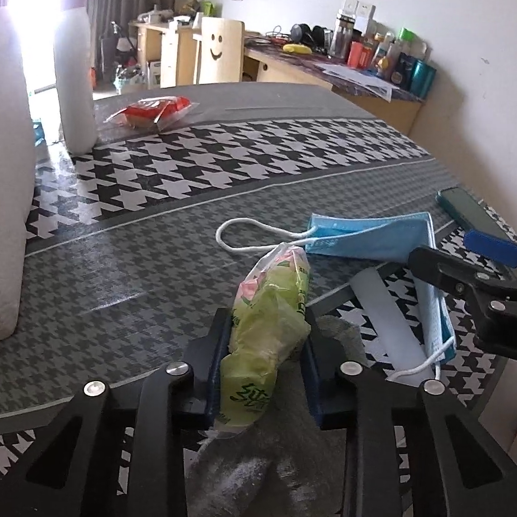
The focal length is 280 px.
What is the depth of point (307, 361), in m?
0.088
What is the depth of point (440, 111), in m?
0.826
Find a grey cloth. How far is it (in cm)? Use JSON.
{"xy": [284, 466], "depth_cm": 8.6}
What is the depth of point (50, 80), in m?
2.226
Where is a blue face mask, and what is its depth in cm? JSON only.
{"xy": [385, 240], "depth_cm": 16.9}
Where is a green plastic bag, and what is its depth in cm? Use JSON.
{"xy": [269, 305], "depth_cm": 9.8}
